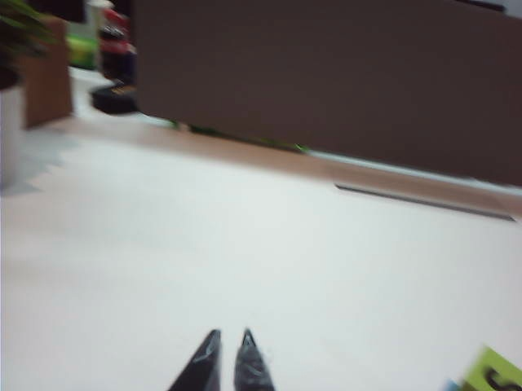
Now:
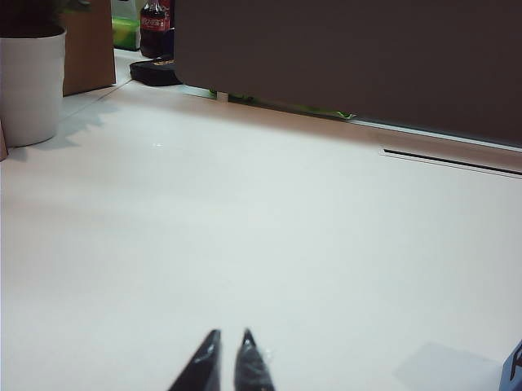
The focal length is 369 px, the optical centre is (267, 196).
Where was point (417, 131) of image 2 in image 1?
[367, 163]
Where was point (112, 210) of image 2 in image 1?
[74, 267]
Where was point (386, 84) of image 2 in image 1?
[338, 122]
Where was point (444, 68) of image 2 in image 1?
[390, 110]
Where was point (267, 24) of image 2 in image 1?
[227, 63]
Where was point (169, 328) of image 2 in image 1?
out of view
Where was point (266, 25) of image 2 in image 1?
[226, 65]
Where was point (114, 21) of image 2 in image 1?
[71, 40]
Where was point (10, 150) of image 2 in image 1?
out of view
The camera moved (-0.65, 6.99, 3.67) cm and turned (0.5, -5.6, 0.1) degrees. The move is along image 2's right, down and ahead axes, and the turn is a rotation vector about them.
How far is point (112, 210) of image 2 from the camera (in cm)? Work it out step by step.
Same point in image 1: (74, 267)
Lens distortion: small
Without the rotation = (74, 267) rotated by (-0.5, 5.6, -0.1) degrees = (118, 267)
Parallax in y = 267 - 210 = 57 px
Pixels from centre = 267 - 196 = 71 px
Depth = (focal length · move down - pixels from centre · move ahead) / parallax = (369 · 6.99 - 71 · 3.67) / 57 = (2579.31 - 260.57) / 57 = 2318.74 / 57 = 40.7 cm
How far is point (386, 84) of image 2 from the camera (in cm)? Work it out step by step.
Same point in image 1: (338, 122)
Lens distortion: small
Without the rotation = (338, 122) rotated by (-0.5, 5.6, -0.1) degrees = (376, 123)
Parallax in y = 123 - 84 = 39 px
Pixels from centre = 123 - 196 = -73 px
Depth = (focal length · move down - pixels from centre · move ahead) / parallax = (369 · 6.99 - (-73) · 3.67) / 39 = (2579.31 - (-267.91)) / 39 = 2847.22 / 39 = 73.0 cm
